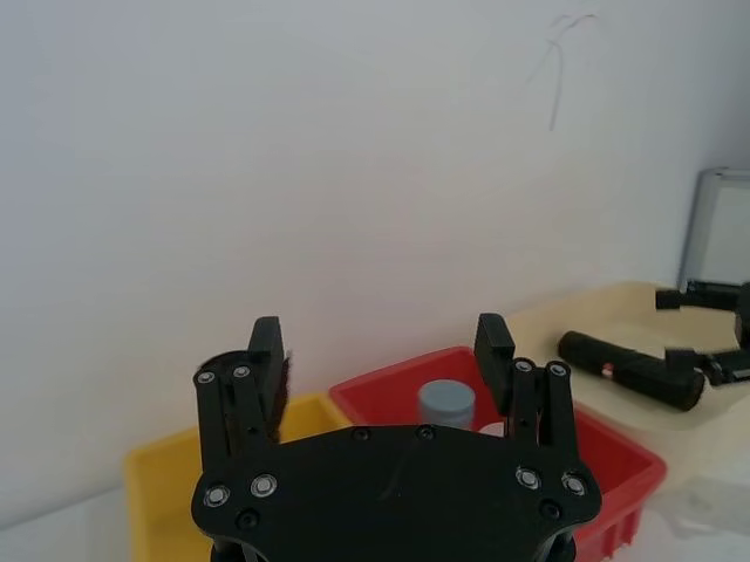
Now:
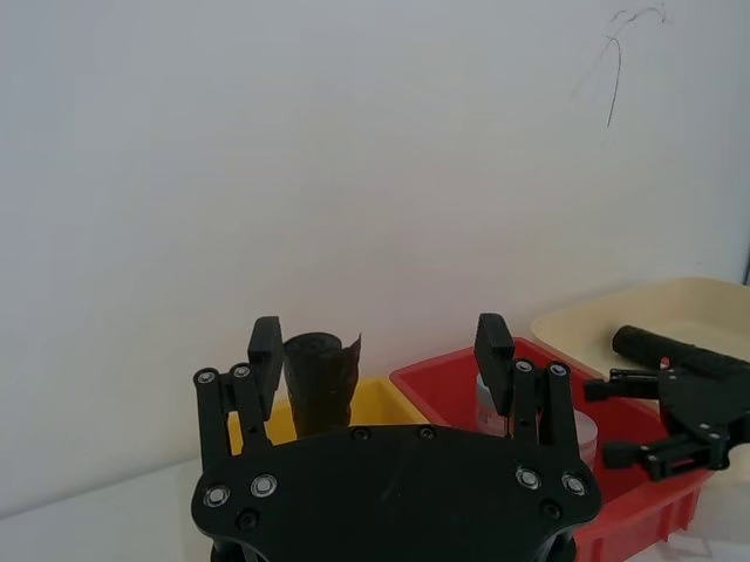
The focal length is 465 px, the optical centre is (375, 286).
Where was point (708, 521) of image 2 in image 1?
[650, 534]
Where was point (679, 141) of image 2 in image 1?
[618, 147]
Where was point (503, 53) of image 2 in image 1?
[445, 52]
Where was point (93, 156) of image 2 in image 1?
out of view
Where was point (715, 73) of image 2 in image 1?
[650, 82]
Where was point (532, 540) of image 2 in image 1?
on the gripper
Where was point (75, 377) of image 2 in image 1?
out of view
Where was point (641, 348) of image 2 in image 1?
[586, 354]
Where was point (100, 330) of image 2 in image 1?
out of view
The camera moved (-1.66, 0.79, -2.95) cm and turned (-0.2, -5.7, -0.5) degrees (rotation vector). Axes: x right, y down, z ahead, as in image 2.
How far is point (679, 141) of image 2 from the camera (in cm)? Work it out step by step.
In image 1: (618, 147)
Lens distortion: small
With the camera's turn undone = (618, 147) rotated by (0.2, 5.7, 0.5) degrees = (682, 139)
Parallax in x = 682 − 679 = 3 px, too small to triangulate
Depth ≈ 67.5 cm
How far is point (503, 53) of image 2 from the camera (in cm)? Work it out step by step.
In image 1: (445, 52)
Lens distortion: small
With the camera's turn undone = (445, 52) rotated by (0.2, 5.7, 0.5) degrees = (495, 46)
Parallax in x = 495 − 503 = -8 px, too small to triangulate
Depth ≈ 52.3 cm
